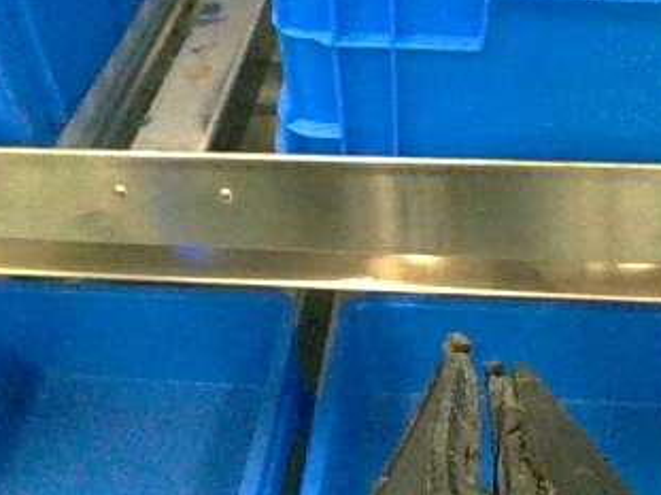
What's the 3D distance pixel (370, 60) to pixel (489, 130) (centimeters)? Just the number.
6.9

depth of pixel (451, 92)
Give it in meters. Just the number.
0.401

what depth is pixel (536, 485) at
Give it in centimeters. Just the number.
7.7

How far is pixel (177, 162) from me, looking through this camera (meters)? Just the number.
0.381

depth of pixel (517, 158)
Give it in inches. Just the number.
16.6

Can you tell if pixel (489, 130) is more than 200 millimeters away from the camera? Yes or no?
Yes

